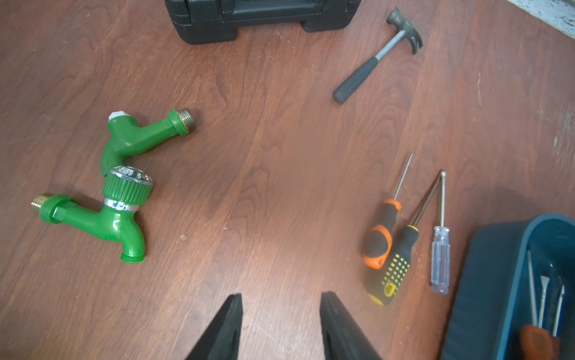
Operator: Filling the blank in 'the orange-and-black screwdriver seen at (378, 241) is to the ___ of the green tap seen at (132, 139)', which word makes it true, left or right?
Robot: right
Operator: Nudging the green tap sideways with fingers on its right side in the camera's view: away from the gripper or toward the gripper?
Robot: away from the gripper
